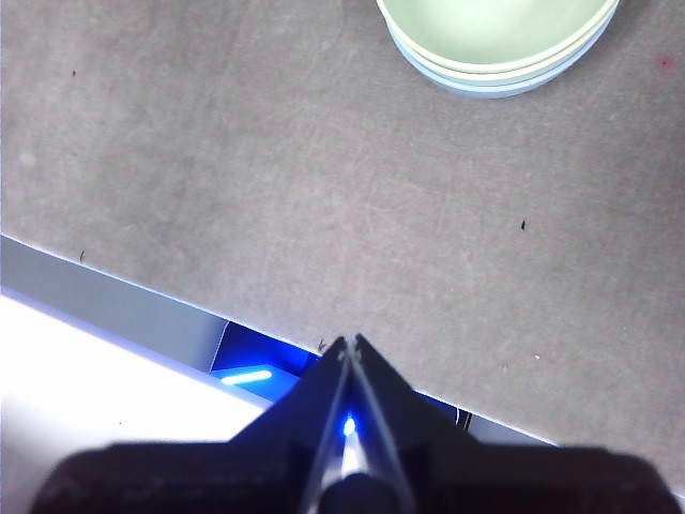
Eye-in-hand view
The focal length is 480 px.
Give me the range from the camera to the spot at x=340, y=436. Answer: 10.8 cm.
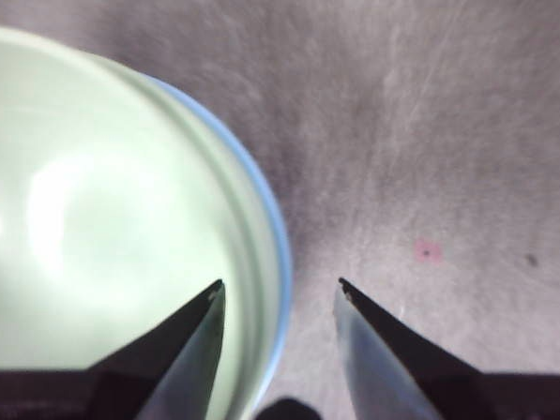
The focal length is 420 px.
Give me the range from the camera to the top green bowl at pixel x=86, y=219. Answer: 18.4 cm.
